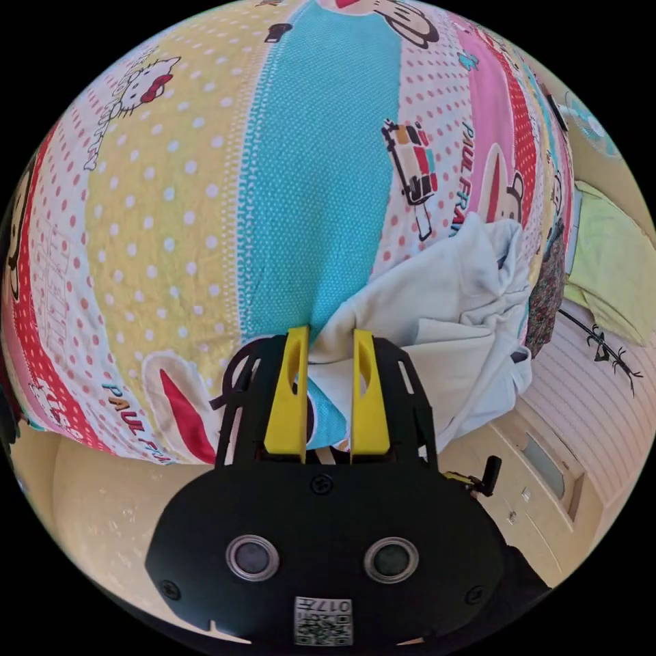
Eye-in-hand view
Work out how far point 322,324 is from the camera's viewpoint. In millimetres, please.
It's roughly 119 millimetres from the lens.
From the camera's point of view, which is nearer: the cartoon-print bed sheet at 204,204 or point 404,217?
It looks like the cartoon-print bed sheet at 204,204 is nearer.
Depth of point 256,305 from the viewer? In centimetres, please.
Around 9.6 centimetres.
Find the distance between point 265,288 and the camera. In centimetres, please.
The camera is 9.4 centimetres from point 265,288.
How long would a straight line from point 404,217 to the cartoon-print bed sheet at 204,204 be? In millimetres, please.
About 107 millimetres apart.
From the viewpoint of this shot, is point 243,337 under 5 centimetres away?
No.
